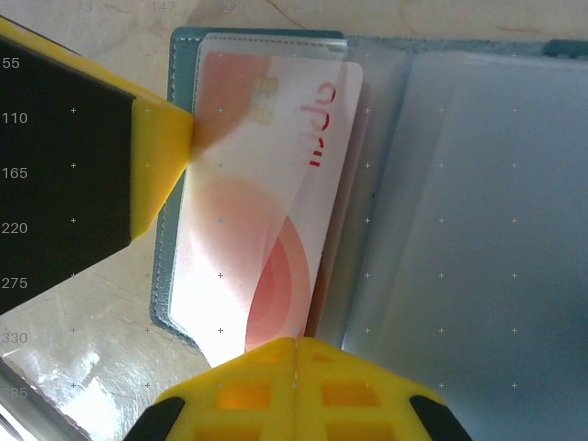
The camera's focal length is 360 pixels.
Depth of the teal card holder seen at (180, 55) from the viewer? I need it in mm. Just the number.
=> 114
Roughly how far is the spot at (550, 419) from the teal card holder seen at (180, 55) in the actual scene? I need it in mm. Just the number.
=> 141
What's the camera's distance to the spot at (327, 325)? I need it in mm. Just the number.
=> 108
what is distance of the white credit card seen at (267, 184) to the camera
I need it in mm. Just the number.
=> 94
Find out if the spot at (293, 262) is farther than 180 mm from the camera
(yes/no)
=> No
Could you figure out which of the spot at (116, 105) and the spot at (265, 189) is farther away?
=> spot at (265, 189)
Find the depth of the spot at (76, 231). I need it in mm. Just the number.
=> 77
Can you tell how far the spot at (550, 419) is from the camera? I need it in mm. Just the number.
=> 84
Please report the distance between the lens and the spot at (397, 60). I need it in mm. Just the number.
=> 86
